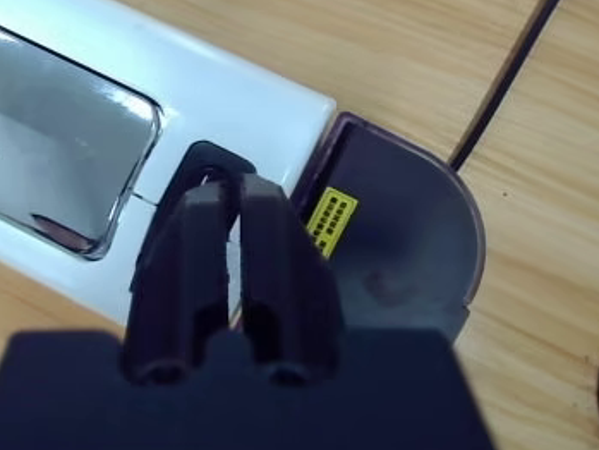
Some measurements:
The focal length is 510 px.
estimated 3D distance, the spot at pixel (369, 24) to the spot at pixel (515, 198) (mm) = 149
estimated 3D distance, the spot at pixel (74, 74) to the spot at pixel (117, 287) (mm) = 61
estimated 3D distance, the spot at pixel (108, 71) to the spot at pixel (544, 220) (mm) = 308
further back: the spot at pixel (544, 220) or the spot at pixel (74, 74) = spot at pixel (544, 220)
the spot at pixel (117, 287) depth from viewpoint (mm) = 140
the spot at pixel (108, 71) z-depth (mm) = 135
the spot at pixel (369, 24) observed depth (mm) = 347
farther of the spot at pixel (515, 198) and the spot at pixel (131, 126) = spot at pixel (515, 198)
